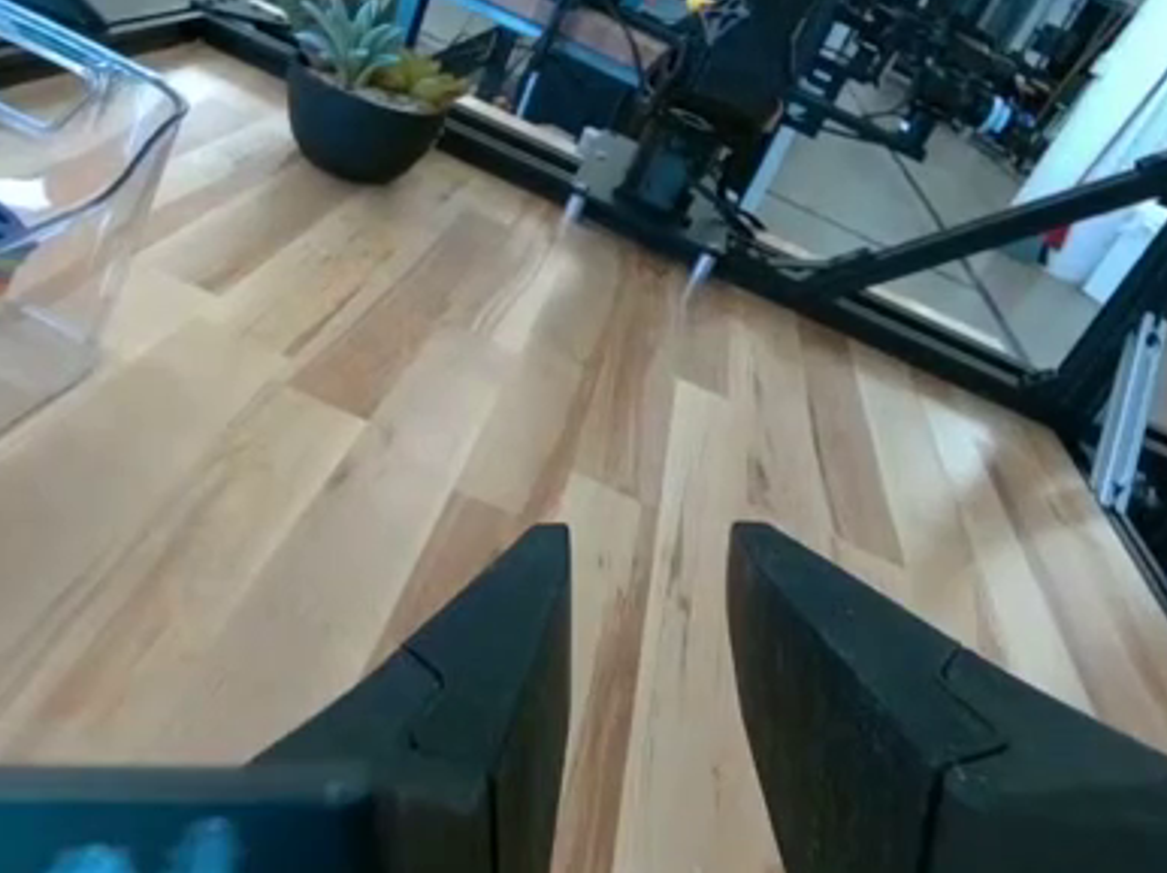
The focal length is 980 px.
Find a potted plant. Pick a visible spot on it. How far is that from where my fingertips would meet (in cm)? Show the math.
Where the fingertips would meet: at (662, 572), depth ≈ 11.0 cm
Potted plant: at (373, 95), depth ≈ 59.9 cm
Forward = object depth − fingertip depth = 59.9 − 11.0 = 48.9 cm
Right of the fingertips ≈ -13.1 cm
Down from the fingertips ≈ -20.7 cm
Distance = √(forward² + right² + down²) = √(48.9² + (-13.1)² + (-20.7)²) = 54.7 cm
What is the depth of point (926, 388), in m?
0.743
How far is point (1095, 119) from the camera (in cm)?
387.2
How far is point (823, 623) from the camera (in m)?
0.080
